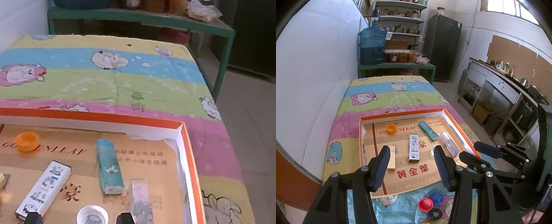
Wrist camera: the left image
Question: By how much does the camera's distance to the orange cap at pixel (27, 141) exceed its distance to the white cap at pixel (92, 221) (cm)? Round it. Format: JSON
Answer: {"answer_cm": 8}

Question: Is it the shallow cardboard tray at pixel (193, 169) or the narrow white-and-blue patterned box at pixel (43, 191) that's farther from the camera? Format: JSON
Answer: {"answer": "shallow cardboard tray"}

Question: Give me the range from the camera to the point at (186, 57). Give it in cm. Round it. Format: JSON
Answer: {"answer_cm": 64}

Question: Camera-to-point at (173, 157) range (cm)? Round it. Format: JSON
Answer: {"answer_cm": 32}

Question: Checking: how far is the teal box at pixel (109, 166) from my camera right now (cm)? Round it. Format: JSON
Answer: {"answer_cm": 27}

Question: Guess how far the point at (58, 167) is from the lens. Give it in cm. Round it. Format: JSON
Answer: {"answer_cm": 26}

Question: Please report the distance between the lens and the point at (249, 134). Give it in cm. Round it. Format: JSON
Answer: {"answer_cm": 132}

